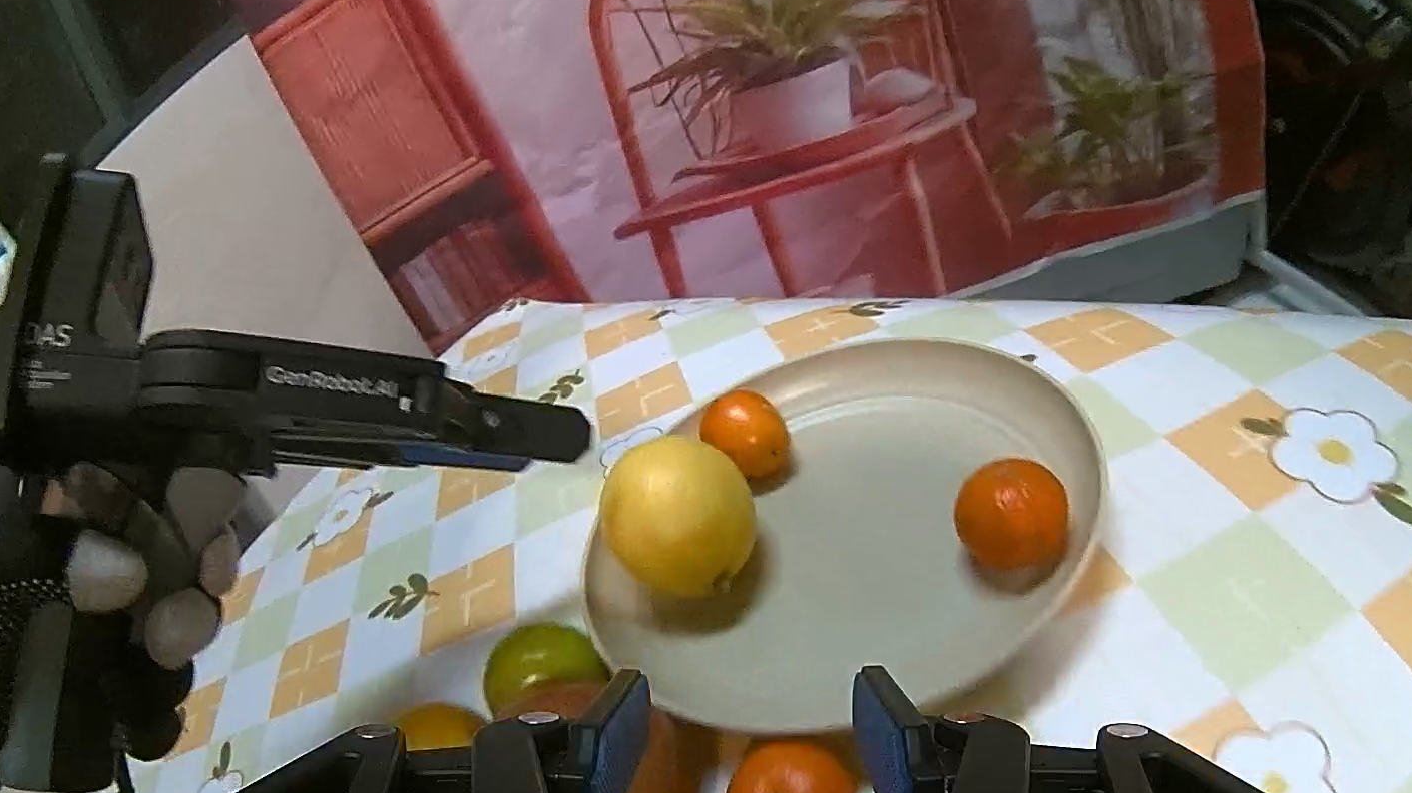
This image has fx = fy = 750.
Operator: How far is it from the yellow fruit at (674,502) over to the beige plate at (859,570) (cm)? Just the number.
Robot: 6.9
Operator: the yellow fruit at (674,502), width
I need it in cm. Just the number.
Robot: 5.9
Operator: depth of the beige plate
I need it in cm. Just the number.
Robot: 26.4
